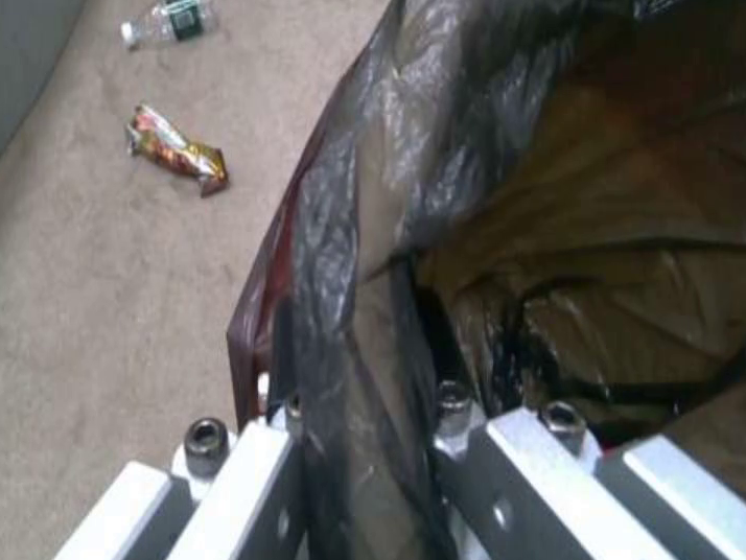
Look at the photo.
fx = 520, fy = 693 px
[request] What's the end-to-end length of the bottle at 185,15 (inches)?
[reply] About 7.6 in.
